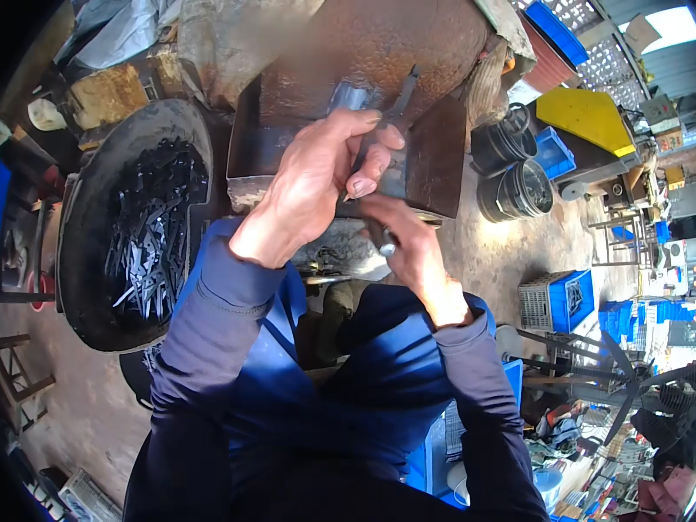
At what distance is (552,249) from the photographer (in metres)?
1.98

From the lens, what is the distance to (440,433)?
2.110 ft

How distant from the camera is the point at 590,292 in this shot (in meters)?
1.46

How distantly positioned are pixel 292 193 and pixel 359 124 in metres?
0.07

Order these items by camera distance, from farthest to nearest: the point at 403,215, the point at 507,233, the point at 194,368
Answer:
the point at 507,233, the point at 403,215, the point at 194,368

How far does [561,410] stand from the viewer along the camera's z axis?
119.3 cm

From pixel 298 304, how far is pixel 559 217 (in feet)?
9.59

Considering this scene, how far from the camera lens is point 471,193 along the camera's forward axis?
1646 millimetres

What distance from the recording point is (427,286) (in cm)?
32.1

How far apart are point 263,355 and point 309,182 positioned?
213 millimetres

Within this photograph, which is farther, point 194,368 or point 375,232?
point 375,232

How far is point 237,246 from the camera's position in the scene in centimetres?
20.1

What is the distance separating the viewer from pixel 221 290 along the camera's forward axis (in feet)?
0.66

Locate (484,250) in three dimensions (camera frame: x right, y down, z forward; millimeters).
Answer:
(931, -79, 1653)

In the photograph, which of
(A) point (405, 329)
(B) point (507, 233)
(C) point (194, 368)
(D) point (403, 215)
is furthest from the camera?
(B) point (507, 233)

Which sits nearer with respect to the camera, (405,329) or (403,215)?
(403,215)

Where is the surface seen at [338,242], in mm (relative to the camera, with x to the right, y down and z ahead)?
(-21, -39, 566)

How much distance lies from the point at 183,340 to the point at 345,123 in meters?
0.23

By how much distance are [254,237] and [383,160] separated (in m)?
0.12

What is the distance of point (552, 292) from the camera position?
1.40 m

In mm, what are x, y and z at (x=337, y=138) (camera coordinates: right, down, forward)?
(-8, -84, 170)

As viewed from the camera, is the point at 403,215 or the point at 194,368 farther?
the point at 403,215

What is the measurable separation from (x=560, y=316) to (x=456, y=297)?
1659 mm
